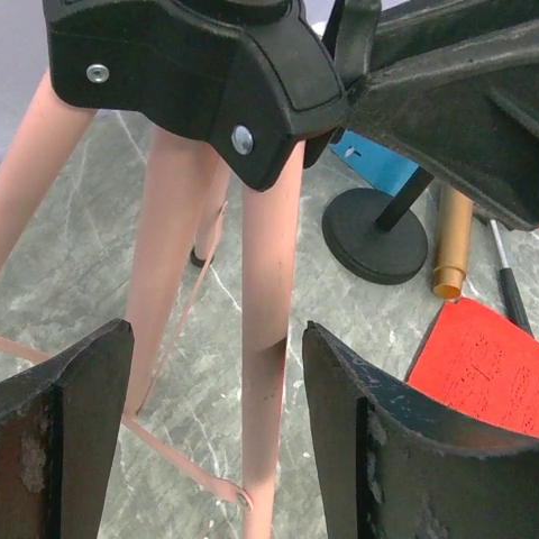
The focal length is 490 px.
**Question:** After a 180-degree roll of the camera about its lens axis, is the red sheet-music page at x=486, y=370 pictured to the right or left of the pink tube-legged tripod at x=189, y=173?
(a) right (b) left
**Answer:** (b) left

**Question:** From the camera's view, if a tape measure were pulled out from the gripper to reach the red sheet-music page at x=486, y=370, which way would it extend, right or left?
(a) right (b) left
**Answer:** (a) right

